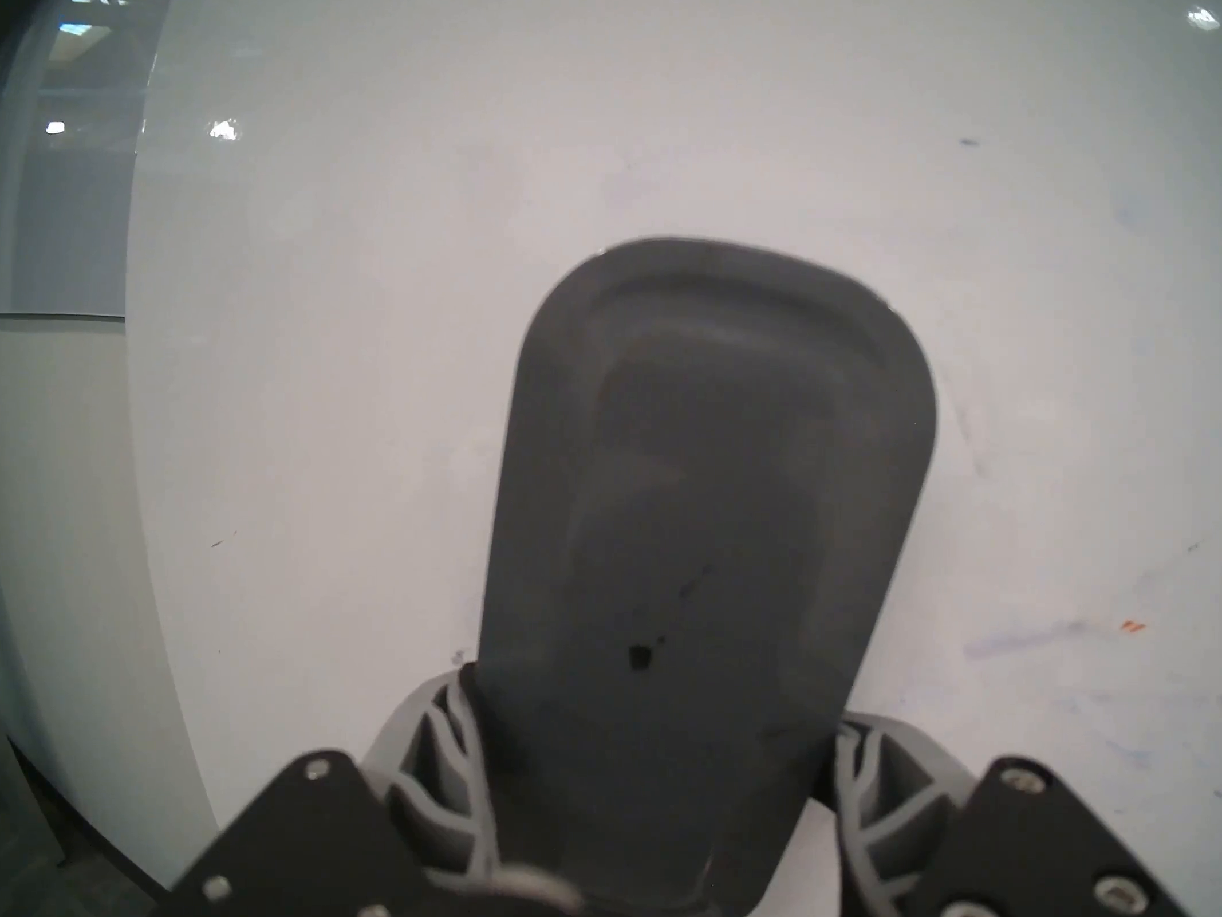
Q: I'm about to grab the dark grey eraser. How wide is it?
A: 6.5 cm
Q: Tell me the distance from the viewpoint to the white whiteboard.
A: 7.9 cm
